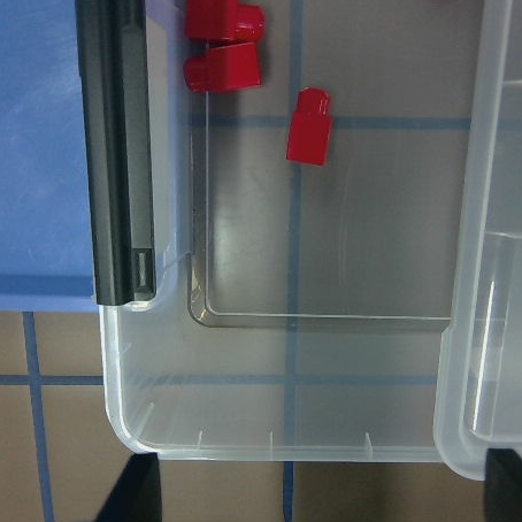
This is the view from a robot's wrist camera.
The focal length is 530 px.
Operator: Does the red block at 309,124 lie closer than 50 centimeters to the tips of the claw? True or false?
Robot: true
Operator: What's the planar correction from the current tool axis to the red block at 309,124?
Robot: right 1.0 centimeters; up 14.1 centimeters
